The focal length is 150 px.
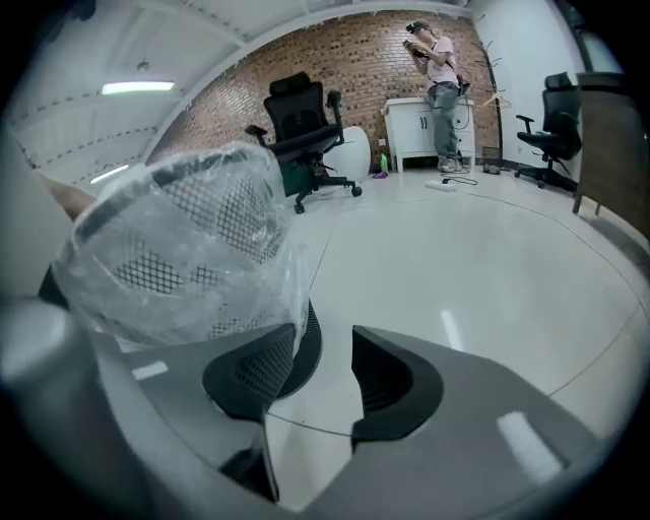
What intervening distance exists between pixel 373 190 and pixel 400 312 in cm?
98.3

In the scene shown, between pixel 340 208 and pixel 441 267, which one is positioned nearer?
pixel 441 267

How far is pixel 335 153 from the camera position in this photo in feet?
4.574

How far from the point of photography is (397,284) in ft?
0.989

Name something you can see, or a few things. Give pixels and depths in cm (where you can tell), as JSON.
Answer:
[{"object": "coat stand", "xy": [492, 102]}, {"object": "brick wall", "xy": [345, 61]}, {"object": "white cabinet", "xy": [411, 127], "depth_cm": 120.2}]

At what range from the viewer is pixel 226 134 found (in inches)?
77.77

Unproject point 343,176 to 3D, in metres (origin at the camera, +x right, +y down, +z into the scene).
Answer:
(0.214, -0.842, 1.520)

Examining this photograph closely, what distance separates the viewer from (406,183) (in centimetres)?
101.5

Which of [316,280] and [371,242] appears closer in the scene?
[316,280]

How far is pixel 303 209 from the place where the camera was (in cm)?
94.5

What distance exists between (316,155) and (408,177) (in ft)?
2.794

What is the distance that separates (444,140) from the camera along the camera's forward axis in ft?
3.348

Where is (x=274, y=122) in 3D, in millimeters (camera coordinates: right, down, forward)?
(-417, -1134, 1032)

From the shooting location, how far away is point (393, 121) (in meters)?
1.220

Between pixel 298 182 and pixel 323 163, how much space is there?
0.482 metres

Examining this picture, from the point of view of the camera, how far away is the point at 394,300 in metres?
0.273

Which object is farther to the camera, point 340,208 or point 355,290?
point 340,208

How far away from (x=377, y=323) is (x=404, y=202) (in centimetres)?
66.1
